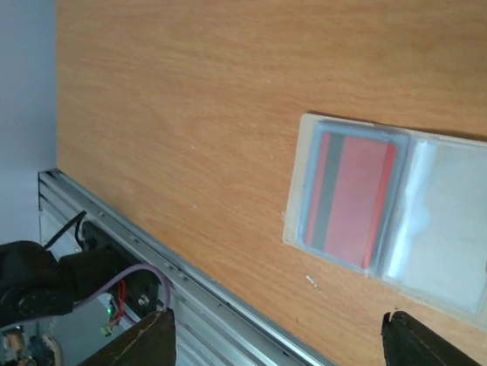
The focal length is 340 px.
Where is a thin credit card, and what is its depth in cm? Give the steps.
Location: (353, 168)
Edges: (336, 255), (360, 137)
Apparent size = sqrt((360 - 336)^2 + (255 - 137)^2) = 120 px
True size: about 8.4 cm
Depth = focal length * true size / apparent size = 340 * 8.4 / 120 = 23.8 cm
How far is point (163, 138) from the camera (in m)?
0.38
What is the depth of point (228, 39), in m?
0.30
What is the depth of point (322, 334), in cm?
27.7
